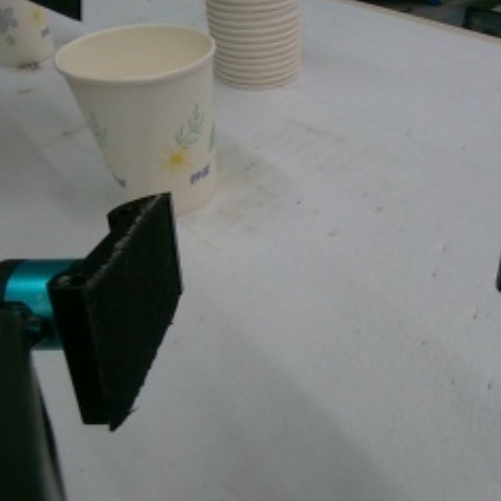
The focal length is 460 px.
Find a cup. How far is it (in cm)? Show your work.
Pixel: (139, 92)
Edge pixels: (89, 120), (214, 117)
Span in pixels = √((214 - 89)² + (120 - 117)²) = 125 px
Actual span ≈ 5.7 cm
Depth = focal length · actual span / span in pixels = 460 · 5.7 / 125 = 21.0 cm
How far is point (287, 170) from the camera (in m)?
0.280
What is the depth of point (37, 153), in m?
0.299
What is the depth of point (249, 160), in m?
0.289
